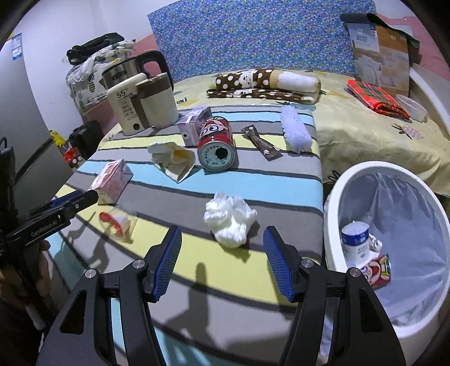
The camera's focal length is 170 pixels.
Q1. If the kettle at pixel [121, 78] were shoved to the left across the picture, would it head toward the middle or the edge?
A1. the edge

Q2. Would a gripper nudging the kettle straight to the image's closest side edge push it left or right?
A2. left

